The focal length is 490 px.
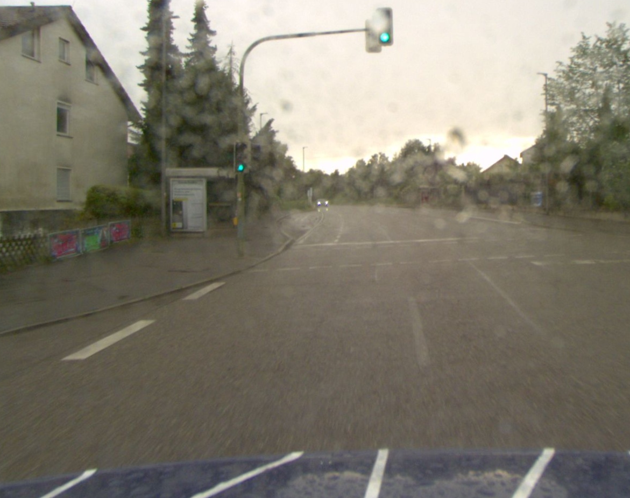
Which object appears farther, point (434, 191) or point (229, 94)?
point (434, 191)

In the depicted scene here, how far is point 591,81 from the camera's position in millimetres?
24849

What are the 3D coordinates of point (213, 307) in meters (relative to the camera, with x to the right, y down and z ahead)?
(-1.55, 0.91, 8.44)

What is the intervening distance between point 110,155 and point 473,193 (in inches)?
1313

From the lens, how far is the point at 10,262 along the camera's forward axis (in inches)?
467

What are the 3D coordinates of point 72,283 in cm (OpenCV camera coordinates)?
(-472, 64, 1079)

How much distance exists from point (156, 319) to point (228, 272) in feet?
13.4

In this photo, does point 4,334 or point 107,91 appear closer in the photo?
point 4,334

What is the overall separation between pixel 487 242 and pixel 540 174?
23054mm

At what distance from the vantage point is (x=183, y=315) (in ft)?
26.6

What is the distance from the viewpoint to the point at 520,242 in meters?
14.3

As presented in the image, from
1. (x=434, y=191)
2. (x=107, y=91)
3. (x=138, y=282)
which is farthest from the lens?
(x=434, y=191)

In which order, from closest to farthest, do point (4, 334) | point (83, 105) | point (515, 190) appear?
1. point (4, 334)
2. point (83, 105)
3. point (515, 190)

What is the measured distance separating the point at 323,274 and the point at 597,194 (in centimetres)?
1820

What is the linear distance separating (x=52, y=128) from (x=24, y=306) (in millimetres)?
14771

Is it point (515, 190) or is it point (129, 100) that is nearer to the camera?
point (129, 100)

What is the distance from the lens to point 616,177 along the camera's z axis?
20138mm

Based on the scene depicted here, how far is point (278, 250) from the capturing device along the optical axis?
16.1m

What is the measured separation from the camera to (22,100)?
64.4 ft

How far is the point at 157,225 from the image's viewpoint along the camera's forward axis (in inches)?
767

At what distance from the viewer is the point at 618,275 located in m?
8.51

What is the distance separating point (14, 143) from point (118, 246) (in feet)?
22.6

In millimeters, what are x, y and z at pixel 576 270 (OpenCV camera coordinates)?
(5316, 439, 9269)
